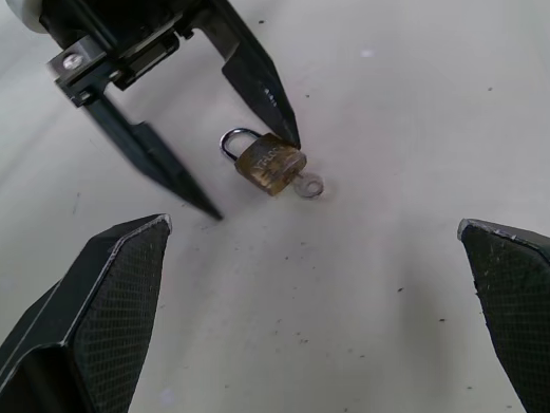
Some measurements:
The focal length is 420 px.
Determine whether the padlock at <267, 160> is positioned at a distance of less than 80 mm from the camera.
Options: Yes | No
No
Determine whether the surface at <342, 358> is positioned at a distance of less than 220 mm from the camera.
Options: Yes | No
Yes
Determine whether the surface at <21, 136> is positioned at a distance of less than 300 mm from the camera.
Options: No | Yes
Yes
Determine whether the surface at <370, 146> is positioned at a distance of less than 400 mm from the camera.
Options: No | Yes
Yes
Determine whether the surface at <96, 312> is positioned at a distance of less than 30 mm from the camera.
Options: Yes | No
No
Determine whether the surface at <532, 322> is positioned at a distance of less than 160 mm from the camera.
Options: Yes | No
Yes
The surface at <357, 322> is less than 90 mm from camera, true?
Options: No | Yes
No
